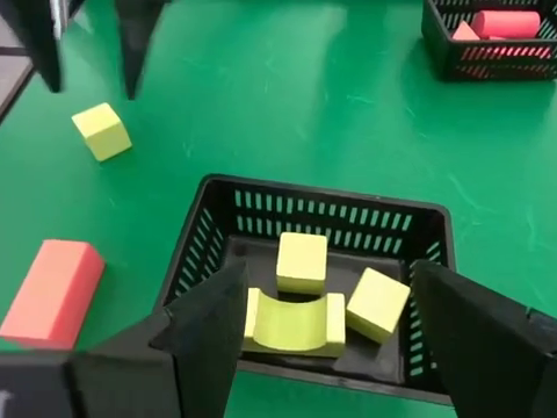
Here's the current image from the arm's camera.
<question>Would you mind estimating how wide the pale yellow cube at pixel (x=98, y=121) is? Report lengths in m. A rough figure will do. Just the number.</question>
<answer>0.03</answer>
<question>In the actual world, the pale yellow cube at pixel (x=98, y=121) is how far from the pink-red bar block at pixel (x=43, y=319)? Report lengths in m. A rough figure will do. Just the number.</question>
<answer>0.16</answer>
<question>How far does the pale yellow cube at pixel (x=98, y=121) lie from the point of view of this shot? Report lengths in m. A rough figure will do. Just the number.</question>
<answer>0.29</answer>
